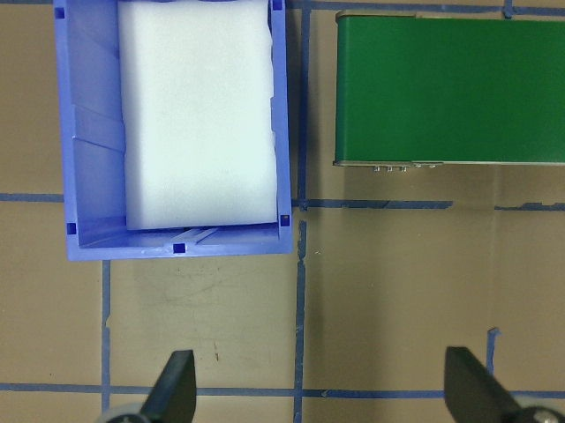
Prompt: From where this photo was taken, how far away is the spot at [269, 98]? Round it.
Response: 47 centimeters.

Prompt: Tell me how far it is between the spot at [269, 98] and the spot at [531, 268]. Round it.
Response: 38 centimeters.

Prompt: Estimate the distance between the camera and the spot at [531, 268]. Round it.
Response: 50 centimeters.

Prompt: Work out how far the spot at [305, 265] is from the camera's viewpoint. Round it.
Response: 50 centimeters.

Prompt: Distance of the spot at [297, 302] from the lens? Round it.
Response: 50 centimeters.

